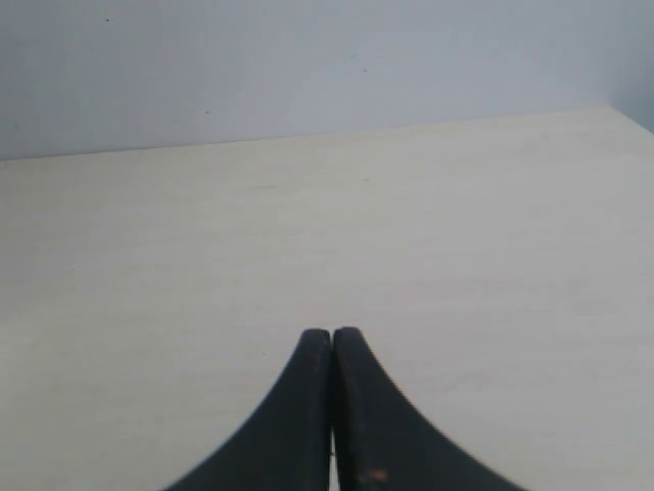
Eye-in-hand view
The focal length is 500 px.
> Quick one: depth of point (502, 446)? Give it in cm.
28.8
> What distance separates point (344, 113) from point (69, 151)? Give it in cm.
37.0
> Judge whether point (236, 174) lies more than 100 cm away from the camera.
No
